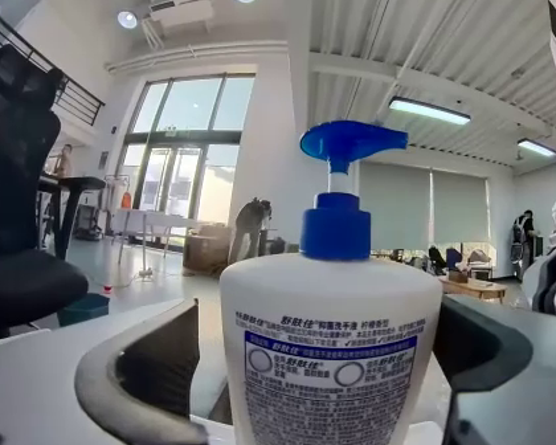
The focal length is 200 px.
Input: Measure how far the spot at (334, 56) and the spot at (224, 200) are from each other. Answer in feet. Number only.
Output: 11.2
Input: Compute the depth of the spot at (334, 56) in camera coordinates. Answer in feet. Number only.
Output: 5.8
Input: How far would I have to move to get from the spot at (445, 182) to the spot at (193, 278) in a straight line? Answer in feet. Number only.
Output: 17.7
